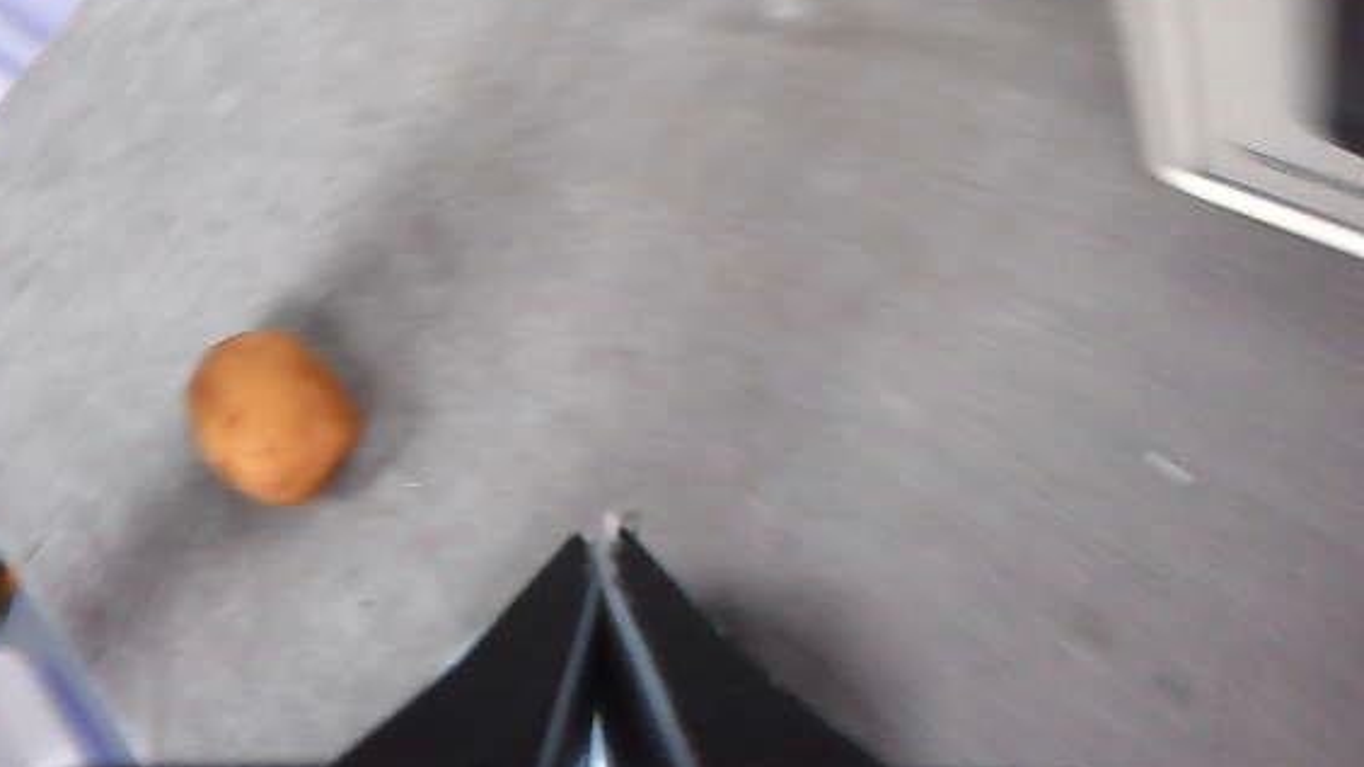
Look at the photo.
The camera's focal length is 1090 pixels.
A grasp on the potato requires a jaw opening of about 0.073 m.
